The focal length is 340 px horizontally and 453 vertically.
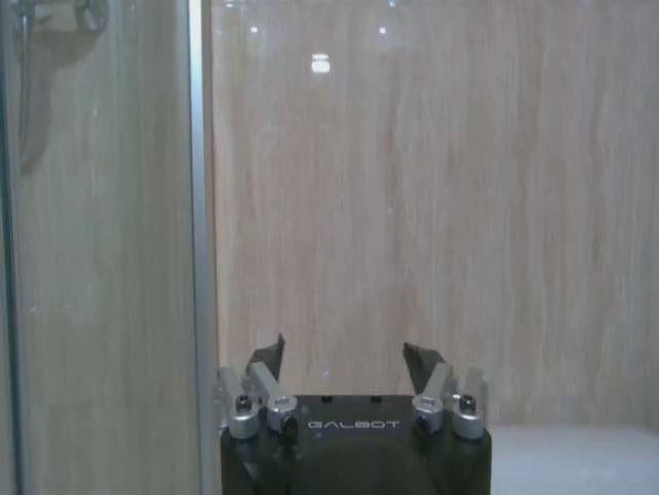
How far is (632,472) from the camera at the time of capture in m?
0.47

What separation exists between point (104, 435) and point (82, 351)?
0.400ft

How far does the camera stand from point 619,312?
0.66m

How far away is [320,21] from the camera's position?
24.67 inches

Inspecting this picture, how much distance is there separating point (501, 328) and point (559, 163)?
0.26 metres

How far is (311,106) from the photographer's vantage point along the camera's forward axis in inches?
25.02

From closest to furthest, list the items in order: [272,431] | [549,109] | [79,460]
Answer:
[272,431] < [79,460] < [549,109]

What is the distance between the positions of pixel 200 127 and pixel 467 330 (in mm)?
584

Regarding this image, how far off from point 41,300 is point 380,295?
644mm

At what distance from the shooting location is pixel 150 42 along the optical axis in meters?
0.61

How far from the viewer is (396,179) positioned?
64.2cm

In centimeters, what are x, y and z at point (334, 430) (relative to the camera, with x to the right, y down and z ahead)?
(0.0, 5.2, 13.0)

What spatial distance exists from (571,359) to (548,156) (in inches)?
12.00

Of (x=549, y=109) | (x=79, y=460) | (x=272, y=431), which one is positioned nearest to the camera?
(x=272, y=431)

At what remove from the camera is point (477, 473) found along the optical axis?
0.372 ft

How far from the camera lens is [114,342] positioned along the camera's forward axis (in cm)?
56.9

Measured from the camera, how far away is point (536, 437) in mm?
548

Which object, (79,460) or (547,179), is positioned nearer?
(79,460)

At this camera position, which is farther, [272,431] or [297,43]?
[297,43]

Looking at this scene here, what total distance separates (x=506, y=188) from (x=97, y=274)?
2.501 feet

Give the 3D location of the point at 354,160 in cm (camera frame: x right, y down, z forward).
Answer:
(4.1, -13.1, 64.0)

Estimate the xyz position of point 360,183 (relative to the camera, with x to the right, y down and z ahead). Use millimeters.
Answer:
(53, -99, 642)

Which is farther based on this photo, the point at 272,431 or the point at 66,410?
the point at 66,410
